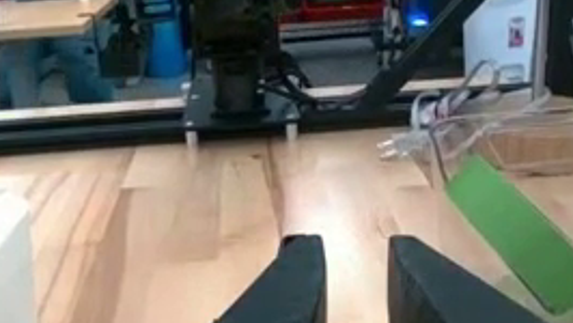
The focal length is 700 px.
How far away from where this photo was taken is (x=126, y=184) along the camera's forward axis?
66.0cm

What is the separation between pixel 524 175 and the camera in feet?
2.097

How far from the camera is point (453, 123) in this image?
69.3cm

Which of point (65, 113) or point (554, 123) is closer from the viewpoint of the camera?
point (554, 123)

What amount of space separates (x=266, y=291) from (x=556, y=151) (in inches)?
24.00

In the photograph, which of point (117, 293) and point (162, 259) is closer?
point (117, 293)

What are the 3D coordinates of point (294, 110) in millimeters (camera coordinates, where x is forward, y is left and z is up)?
(766, -8, 56)

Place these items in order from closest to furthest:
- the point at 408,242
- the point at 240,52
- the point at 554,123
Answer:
the point at 408,242
the point at 554,123
the point at 240,52

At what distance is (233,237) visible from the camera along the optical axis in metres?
0.546

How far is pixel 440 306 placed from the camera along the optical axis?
79mm

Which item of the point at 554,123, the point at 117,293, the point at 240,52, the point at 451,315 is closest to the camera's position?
the point at 451,315

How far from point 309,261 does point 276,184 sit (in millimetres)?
544

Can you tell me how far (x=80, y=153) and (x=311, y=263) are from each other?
69.1 centimetres

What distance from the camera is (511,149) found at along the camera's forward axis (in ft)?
2.127

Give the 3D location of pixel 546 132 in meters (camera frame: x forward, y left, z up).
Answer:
(0.645, -0.242, 0.027)

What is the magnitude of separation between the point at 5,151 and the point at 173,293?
38.5 cm

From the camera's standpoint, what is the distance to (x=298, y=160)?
69.5 centimetres

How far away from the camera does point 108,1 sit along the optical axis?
2.357 metres

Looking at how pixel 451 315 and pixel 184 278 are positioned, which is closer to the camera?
pixel 451 315

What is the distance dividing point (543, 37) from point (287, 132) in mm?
281

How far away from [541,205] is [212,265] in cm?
27.8

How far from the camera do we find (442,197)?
1.943 ft

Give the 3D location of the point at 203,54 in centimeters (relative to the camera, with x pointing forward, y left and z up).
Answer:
(73.9, 8.8, 11.3)
